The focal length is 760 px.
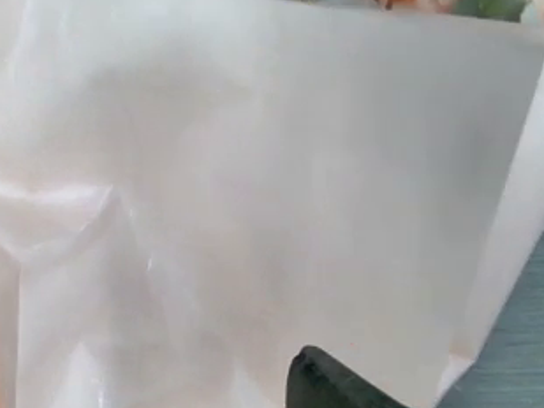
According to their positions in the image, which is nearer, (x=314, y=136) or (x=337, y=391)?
(x=337, y=391)

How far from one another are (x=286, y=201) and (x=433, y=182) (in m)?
0.040

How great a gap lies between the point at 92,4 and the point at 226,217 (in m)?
0.070

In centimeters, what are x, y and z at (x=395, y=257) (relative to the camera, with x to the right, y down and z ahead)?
(3.3, 1.5, 22.1)

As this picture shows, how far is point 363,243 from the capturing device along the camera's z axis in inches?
8.66

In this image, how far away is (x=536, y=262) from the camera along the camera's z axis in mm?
311

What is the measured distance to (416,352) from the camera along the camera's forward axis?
0.751 ft

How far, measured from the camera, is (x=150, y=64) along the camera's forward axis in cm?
20.9

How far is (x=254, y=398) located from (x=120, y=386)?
0.140ft

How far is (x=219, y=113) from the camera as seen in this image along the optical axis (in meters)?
0.213

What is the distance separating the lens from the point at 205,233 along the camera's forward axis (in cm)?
22.3

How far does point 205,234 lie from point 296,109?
0.145ft

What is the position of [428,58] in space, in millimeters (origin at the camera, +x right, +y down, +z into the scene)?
(39, -37, 208)

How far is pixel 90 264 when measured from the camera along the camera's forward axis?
22.7 centimetres

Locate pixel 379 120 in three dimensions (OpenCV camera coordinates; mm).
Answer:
(27, -22, 212)

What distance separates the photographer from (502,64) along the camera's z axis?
8.21 inches

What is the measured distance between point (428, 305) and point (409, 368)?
0.021 m

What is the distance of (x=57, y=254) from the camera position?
0.225m

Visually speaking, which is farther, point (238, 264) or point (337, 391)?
point (238, 264)

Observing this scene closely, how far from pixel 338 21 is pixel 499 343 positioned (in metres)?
0.158
